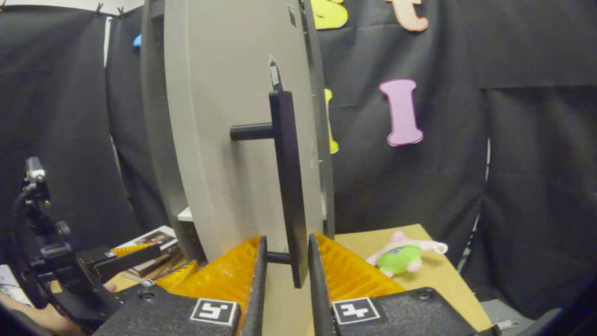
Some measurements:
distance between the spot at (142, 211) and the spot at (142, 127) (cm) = 41.7
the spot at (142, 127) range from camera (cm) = 74.3
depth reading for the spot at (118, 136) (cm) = 76.4
